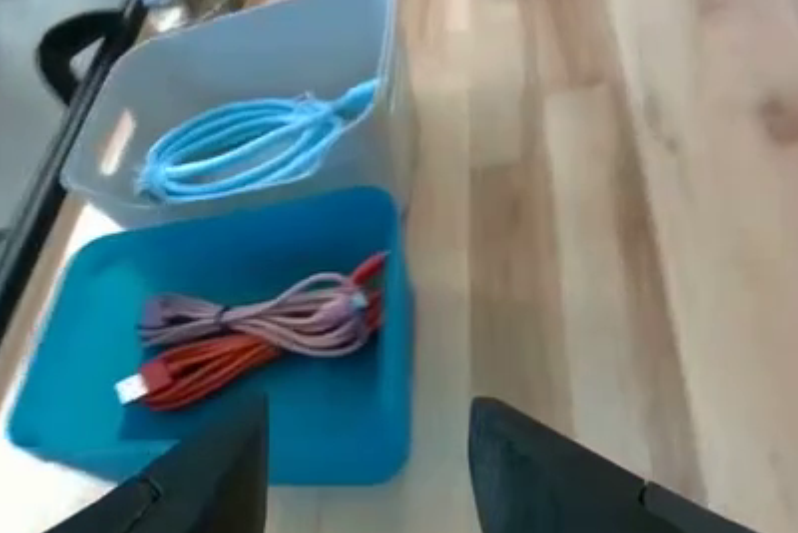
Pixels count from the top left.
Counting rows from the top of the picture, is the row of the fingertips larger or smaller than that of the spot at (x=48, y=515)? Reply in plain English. The row number is smaller for the fingertips.
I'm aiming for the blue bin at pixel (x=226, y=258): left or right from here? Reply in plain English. For the blue bin at pixel (x=226, y=258), it's left.
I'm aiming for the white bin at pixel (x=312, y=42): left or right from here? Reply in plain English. For the white bin at pixel (x=312, y=42), it's left.
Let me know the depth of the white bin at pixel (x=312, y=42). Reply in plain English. It's about 0.428m away.
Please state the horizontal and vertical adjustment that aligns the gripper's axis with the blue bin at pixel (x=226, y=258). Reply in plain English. Go 0.060m left and 0.033m down.
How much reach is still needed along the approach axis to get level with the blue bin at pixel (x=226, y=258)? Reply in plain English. Roughly 0.256m.
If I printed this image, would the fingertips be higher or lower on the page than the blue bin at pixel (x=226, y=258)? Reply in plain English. In the image, the fingertips appear lower than the blue bin at pixel (x=226, y=258).
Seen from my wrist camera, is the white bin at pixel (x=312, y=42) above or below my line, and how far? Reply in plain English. Around 0.086m up, I think.
